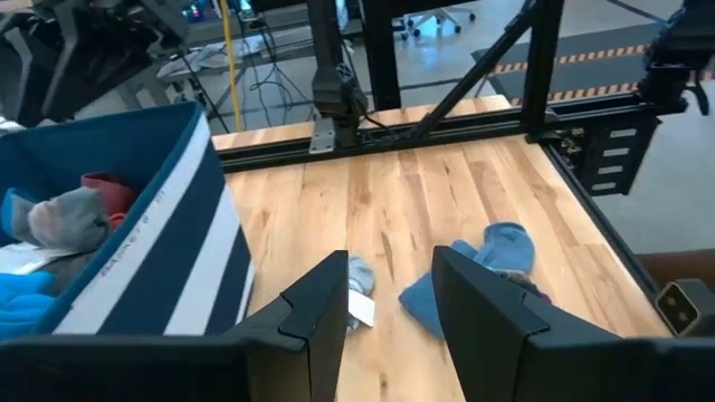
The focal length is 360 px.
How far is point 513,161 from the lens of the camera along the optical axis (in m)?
0.659

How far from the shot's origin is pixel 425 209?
60.0cm

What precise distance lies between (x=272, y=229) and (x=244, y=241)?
11.2 centimetres

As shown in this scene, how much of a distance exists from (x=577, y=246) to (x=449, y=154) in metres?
0.291

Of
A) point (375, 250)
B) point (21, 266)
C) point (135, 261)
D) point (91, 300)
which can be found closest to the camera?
point (91, 300)

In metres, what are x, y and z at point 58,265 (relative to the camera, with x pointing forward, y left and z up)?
(0.332, 0.281, -0.056)

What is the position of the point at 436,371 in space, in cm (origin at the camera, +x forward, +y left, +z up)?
(39.8, -8.4, -18.4)

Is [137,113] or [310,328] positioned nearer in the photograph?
[310,328]

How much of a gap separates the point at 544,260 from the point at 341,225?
0.308 m

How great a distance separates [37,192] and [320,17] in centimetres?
47.7

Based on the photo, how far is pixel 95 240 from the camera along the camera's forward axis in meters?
0.359

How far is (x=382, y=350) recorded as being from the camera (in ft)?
1.397

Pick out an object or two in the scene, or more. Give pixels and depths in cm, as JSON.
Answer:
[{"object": "socks", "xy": [359, 275], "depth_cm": 48.5}]

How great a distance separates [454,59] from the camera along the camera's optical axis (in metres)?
3.140

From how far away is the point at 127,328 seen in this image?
0.255 meters

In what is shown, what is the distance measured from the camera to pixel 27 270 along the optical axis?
0.323 m

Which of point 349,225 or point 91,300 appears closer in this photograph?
point 91,300

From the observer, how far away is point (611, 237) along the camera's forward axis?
0.497m
